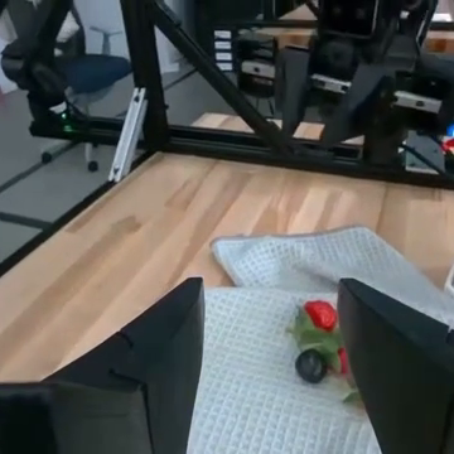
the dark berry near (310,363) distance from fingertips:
9.0 inches
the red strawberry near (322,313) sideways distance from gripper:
right 2.2 inches
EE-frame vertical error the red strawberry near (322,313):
down 5.1 inches
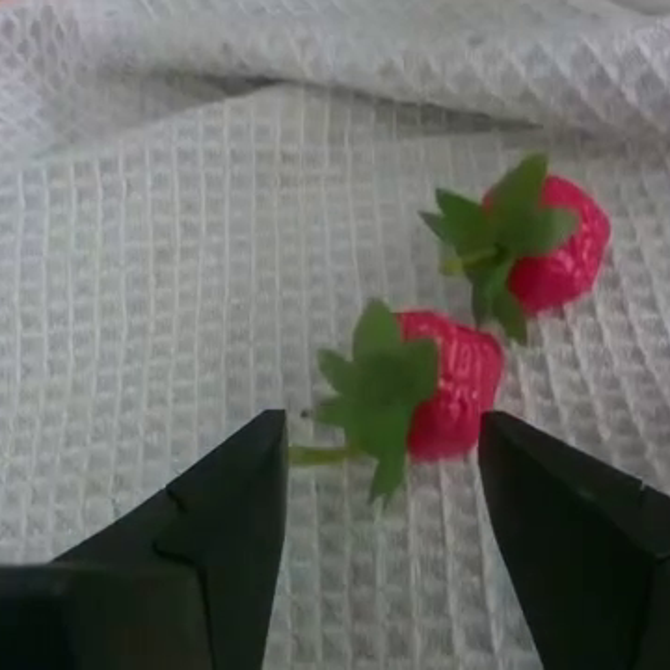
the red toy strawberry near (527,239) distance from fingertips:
2.1 inches
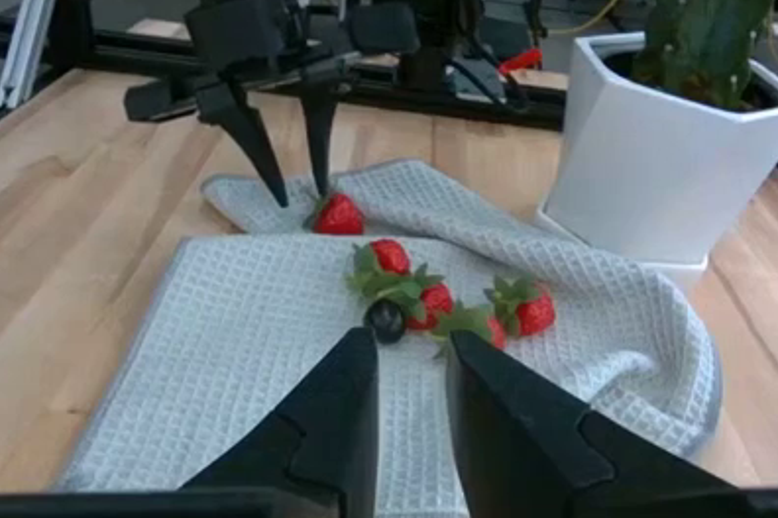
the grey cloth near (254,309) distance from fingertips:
10.8 inches
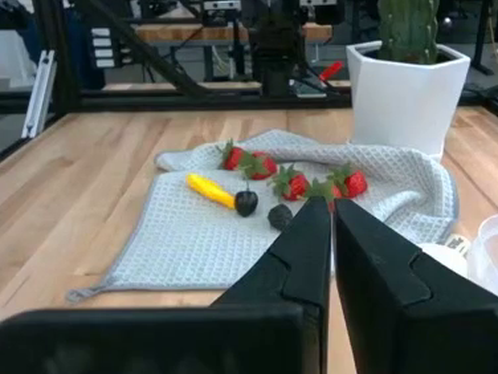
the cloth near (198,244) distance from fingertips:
12.0 inches
